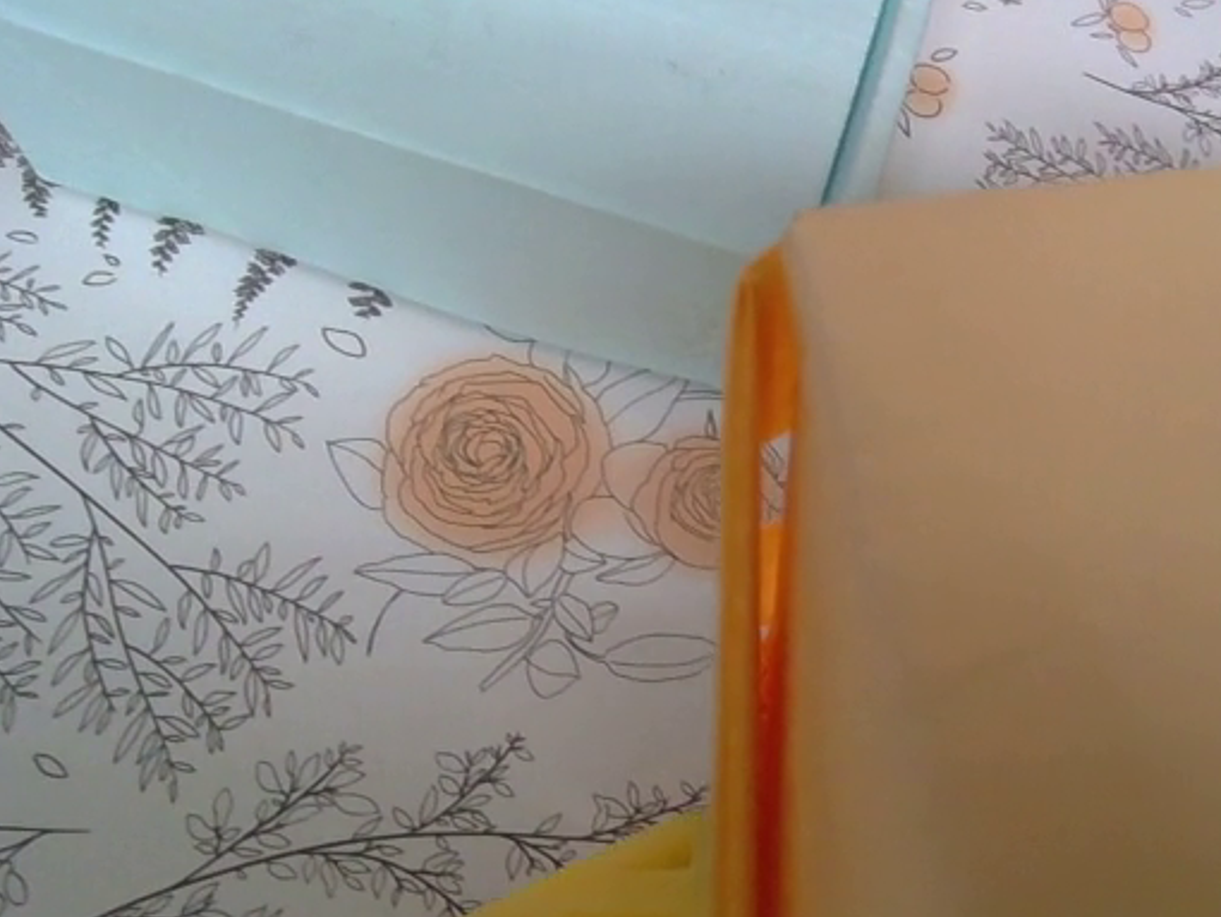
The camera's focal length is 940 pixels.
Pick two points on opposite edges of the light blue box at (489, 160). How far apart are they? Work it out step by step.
Real size ≈ 15.4 cm
Opposite edges: (34, 160), (879, 160)
Size in pixels = 879 - 34 = 845 px
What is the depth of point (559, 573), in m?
0.165
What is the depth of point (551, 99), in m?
0.148
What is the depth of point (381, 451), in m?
0.168
